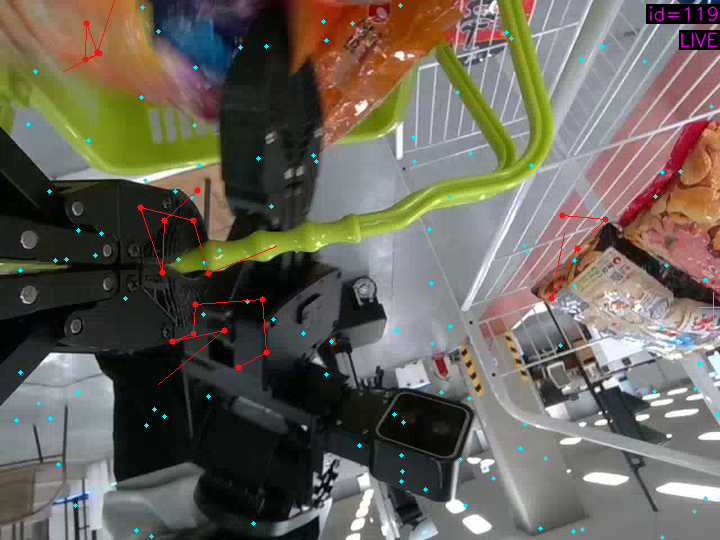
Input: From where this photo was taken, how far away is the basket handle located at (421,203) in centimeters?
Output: 19.3 centimetres
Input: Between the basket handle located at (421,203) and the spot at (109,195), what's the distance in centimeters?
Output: 11.9 centimetres
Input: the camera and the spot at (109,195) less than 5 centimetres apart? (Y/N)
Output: N
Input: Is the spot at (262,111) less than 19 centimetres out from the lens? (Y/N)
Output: Y
